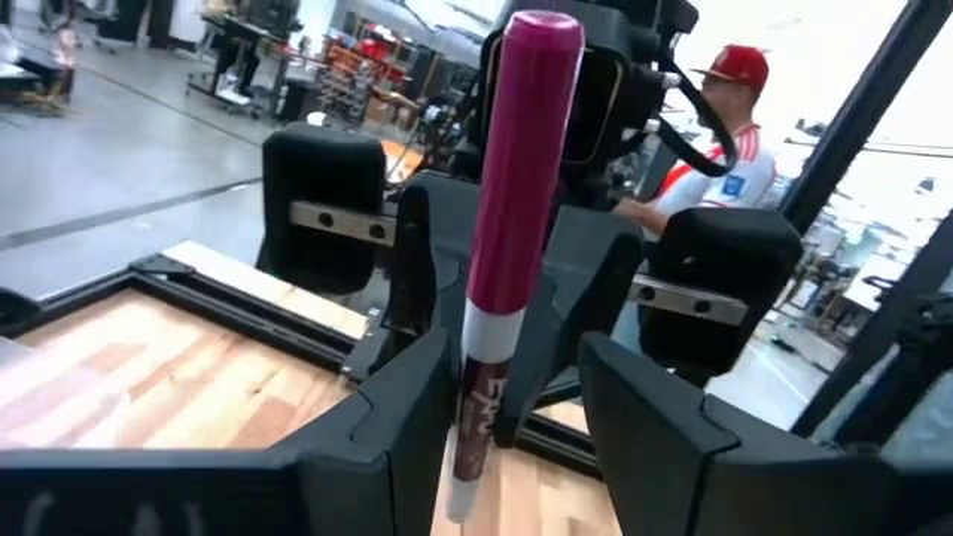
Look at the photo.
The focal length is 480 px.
Q: Give the straight-line distance between the pink marker at pixel (x=544, y=37) and the tool tip. (in centimetres)
A: about 6.8 cm
